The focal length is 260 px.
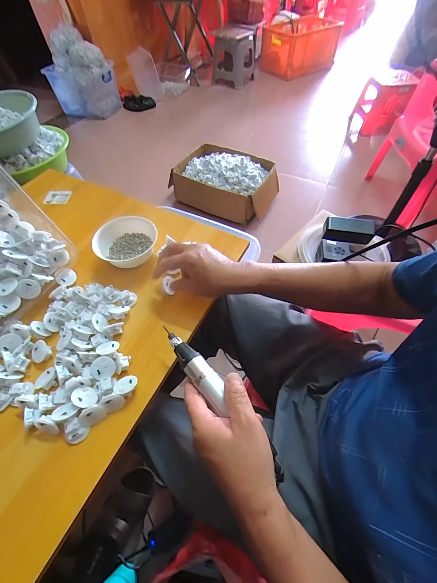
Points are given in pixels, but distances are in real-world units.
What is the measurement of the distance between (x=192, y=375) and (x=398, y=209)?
1.127 meters

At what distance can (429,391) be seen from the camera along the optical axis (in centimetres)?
25.5

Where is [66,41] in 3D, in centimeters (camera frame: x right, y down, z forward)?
(-79.8, -131.6, 135.6)

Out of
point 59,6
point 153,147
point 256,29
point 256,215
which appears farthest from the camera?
point 153,147

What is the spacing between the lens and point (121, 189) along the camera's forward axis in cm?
212.7

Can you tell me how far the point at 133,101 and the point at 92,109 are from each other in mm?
260

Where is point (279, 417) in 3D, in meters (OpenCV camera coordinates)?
(0.100, 0.207, 0.424)

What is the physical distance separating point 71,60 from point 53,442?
6.108 feet

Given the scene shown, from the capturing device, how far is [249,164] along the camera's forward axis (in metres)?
1.149

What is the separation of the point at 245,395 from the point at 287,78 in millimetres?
2207

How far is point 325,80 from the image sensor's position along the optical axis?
2.185m

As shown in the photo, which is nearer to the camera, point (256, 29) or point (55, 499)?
point (55, 499)

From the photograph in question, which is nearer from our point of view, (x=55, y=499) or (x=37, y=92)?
(x=55, y=499)

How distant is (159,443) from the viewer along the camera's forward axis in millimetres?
402

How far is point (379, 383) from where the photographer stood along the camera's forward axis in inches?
12.94

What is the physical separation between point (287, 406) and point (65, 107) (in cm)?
208.0

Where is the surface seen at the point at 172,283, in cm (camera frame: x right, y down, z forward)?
(-7.8, -1.3, 43.7)

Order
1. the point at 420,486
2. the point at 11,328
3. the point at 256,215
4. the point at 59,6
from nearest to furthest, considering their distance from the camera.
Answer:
the point at 420,486 → the point at 11,328 → the point at 256,215 → the point at 59,6

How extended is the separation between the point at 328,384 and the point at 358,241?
1.510ft

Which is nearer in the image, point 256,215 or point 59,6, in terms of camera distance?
point 256,215

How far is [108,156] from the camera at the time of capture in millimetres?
1816

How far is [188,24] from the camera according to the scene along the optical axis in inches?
75.69

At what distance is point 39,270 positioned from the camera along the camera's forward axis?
0.442 m
